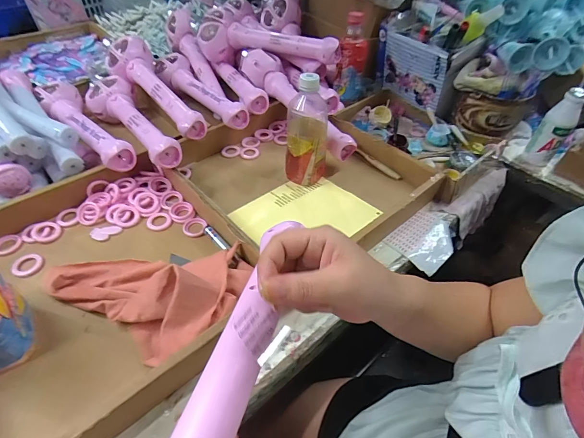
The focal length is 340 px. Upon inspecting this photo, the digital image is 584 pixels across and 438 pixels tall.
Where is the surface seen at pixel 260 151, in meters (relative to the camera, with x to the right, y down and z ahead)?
(-0.064, -0.137, 0.686)

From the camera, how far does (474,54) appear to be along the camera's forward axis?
672 millimetres

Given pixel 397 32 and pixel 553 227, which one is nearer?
pixel 553 227

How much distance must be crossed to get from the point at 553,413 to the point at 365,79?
728 mm

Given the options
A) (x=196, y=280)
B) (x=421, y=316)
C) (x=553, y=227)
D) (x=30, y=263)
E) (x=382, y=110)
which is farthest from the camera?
(x=382, y=110)

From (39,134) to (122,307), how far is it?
341 millimetres

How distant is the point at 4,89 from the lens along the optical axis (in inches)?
23.96

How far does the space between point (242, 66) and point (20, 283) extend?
570mm

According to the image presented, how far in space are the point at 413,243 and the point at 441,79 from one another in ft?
1.178

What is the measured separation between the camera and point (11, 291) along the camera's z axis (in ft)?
1.266

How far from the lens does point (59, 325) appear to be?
42.2 cm

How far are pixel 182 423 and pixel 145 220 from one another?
0.402m

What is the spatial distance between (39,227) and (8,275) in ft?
0.282

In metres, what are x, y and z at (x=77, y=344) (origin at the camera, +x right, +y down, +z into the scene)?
(-0.257, 0.150, 0.406)

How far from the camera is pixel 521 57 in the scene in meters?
0.611

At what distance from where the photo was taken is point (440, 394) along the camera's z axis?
40.2 cm

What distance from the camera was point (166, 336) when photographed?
1.270 feet

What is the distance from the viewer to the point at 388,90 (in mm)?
798

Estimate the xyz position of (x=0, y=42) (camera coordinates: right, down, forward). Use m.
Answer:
(-0.737, -0.448, 0.858)

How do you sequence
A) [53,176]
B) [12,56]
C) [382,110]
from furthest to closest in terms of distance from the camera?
[12,56], [382,110], [53,176]

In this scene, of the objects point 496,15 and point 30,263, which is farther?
point 496,15

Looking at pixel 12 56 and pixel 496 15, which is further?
pixel 12 56

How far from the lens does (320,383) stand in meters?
0.588
